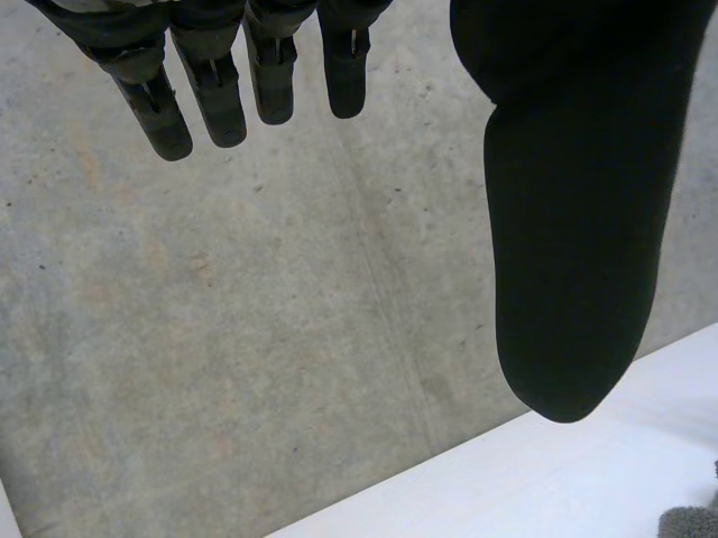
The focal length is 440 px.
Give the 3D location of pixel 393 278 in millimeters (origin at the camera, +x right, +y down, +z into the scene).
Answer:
(53, 9, 704)

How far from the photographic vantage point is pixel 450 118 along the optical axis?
0.739 m

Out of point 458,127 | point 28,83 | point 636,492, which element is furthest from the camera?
point 458,127

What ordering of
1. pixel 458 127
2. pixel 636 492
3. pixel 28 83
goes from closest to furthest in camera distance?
pixel 636 492
pixel 28 83
pixel 458 127

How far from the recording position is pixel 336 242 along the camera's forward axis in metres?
0.685

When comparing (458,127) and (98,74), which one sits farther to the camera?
(458,127)

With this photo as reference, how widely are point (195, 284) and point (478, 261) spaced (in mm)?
450

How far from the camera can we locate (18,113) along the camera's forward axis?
23.28 inches

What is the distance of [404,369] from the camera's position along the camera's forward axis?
0.703 m

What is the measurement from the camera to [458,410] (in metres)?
0.721

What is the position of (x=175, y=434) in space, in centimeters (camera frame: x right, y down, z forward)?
(-26.1, 22.9, 62.0)

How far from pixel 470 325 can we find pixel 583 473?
263 mm

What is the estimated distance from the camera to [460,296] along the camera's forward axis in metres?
0.730

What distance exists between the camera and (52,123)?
600mm

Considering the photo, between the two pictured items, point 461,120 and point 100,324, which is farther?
point 461,120

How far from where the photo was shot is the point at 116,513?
0.598m

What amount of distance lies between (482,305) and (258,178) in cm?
41.6

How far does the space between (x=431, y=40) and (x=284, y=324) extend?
52.9 cm

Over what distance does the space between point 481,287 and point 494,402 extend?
195mm

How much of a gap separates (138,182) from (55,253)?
14.6cm

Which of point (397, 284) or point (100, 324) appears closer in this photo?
point (100, 324)

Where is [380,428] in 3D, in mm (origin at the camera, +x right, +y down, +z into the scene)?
(33, 245, 690)

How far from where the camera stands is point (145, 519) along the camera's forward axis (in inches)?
23.87
